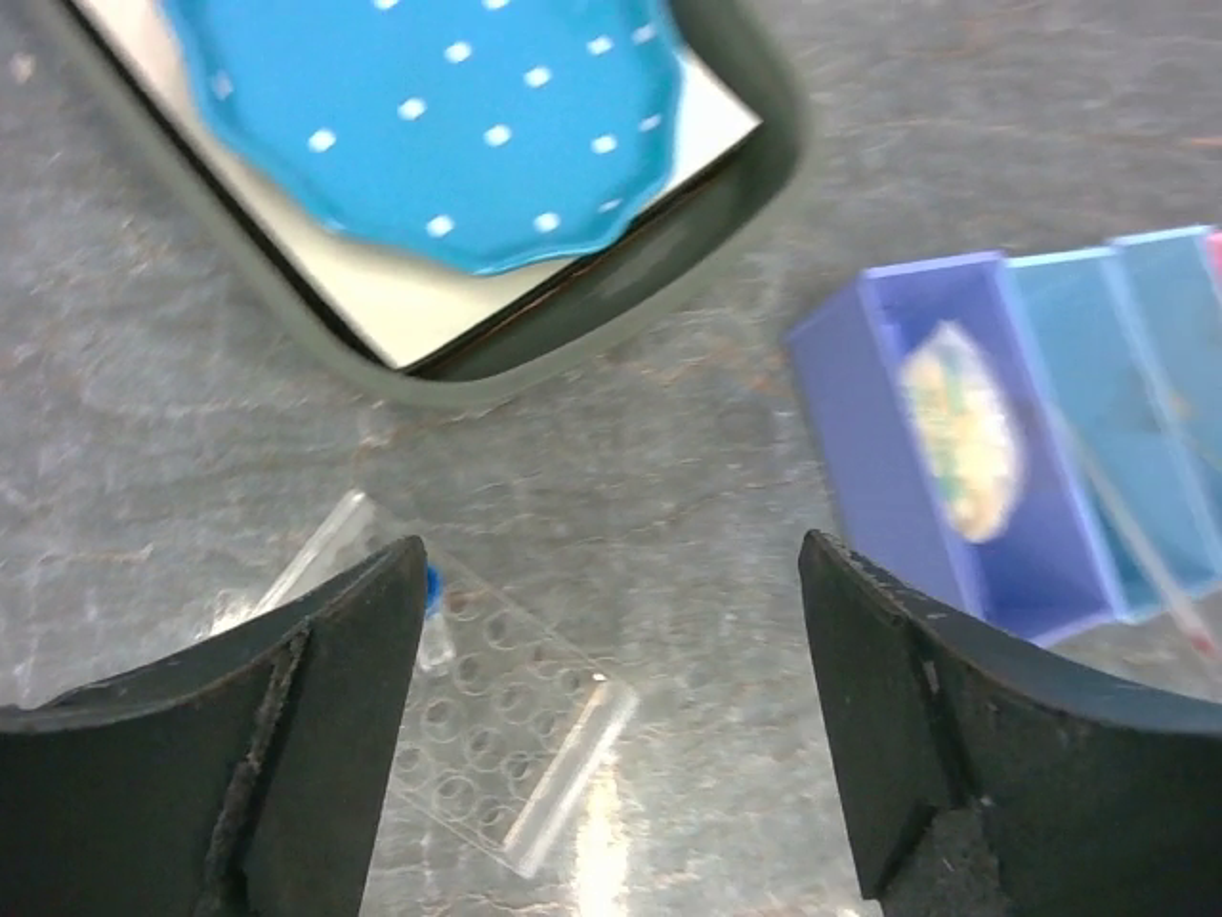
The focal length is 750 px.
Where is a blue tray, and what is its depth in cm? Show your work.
Location: (478, 134)
Opposite edges: (220, 137), (673, 137)
Size in the image = 673 - 220 = 453 px
True size ~ 17.3 cm
Distance = focal length * true size / size in the image = 750 * 17.3 / 453 = 28.6 cm
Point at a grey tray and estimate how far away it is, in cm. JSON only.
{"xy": [680, 234], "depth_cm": 36.6}
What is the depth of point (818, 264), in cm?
39.7
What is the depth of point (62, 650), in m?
0.26
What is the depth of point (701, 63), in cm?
35.9
